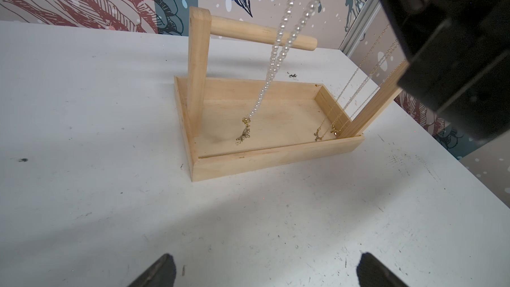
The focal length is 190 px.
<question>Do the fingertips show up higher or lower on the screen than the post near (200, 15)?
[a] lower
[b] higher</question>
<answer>[a]</answer>
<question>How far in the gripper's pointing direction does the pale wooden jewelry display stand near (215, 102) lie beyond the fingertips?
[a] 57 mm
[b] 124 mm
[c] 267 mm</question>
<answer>[c]</answer>
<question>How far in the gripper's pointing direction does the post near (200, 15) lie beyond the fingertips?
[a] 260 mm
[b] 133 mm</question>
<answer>[b]</answer>
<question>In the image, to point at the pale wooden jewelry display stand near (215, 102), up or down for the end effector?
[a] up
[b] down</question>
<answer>[a]</answer>
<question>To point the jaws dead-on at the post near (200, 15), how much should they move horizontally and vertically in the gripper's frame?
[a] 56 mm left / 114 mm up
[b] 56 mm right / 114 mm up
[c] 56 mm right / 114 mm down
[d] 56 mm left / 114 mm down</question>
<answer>[a]</answer>
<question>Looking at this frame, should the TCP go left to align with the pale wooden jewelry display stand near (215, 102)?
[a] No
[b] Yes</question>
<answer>[b]</answer>
